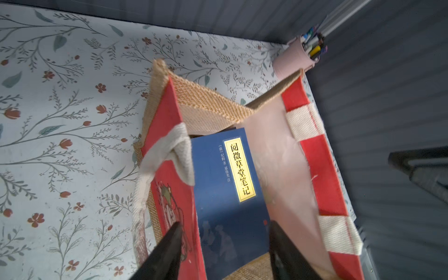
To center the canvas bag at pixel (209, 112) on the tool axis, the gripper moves 0.014 m left and 0.043 m up.
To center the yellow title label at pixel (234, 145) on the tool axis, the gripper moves 0.015 m right and 0.025 m down.
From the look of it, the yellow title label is 0.236 m from the camera.
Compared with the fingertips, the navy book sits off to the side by 0.008 m right.
